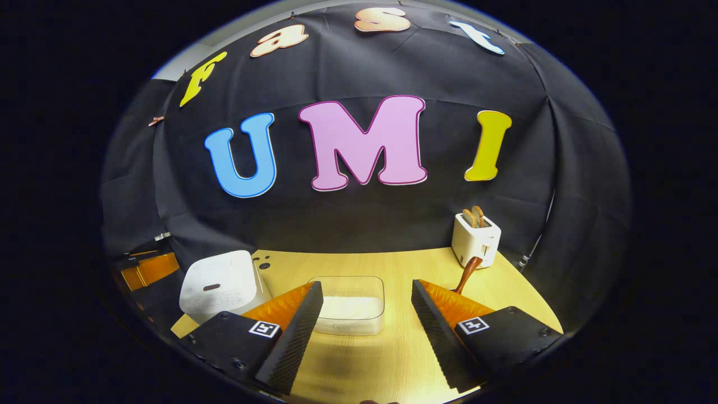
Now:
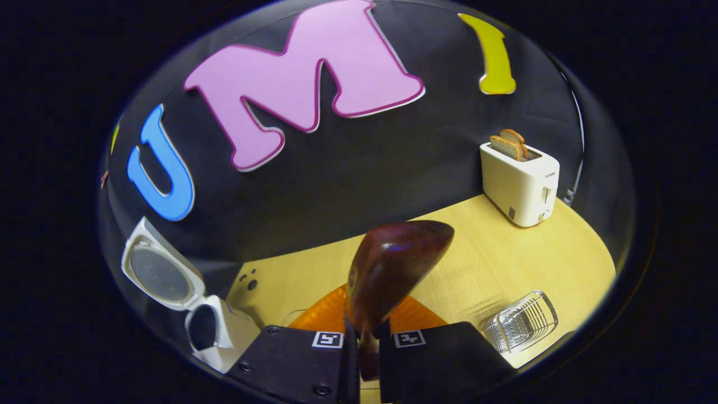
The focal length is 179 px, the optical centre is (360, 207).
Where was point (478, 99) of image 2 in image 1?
[462, 183]
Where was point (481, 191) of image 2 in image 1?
[449, 244]
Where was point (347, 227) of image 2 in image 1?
[351, 246]
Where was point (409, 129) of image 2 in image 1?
[412, 197]
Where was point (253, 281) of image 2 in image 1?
[266, 264]
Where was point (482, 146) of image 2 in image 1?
[457, 215]
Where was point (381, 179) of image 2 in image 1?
[386, 221]
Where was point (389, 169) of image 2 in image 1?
[393, 216]
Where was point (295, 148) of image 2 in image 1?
[348, 189]
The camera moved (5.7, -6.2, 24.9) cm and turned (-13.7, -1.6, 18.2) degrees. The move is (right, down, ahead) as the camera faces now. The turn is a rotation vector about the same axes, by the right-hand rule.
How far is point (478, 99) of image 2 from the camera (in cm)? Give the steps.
Match in image 1: (462, 183)
Lens distortion: too large to triangulate
Depth by eye ≈ 26.2 cm
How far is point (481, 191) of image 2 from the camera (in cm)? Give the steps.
Match in image 1: (449, 244)
Lens distortion: too large to triangulate
Depth by eye ≈ 46.4 cm
